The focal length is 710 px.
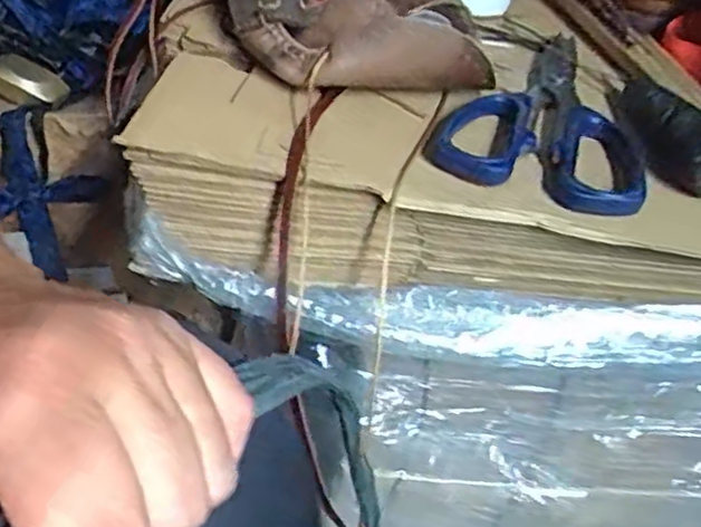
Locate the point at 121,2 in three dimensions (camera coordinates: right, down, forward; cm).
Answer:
(-15.9, -18.1, 49.5)

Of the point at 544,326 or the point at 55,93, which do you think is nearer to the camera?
the point at 544,326

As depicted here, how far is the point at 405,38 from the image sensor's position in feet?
1.03

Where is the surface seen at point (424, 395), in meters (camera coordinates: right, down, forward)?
(0.033, 0.060, 0.321)

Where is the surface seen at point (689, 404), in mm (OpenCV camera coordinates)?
(145, 60, 304)

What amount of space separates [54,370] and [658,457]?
0.27 m

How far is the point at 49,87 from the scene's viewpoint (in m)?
0.50

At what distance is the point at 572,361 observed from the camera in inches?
11.66

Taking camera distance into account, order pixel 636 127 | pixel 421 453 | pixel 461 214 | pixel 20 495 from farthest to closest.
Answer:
pixel 421 453
pixel 636 127
pixel 461 214
pixel 20 495

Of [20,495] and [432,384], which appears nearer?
[20,495]

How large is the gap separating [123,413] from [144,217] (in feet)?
0.53

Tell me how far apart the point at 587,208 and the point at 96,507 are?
22.4 cm

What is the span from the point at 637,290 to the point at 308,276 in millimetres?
142

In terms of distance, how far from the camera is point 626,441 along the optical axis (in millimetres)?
315

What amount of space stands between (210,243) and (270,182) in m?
0.04

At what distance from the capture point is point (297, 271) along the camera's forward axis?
1.018 ft

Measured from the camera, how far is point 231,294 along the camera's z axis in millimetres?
295

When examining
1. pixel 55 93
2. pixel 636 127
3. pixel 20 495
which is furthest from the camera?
pixel 55 93

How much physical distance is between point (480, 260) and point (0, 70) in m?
0.37

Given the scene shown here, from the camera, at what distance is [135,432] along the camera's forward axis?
0.509 feet

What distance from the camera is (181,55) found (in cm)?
37.5

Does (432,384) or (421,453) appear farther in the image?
(421,453)

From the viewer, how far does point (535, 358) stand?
11.65 inches
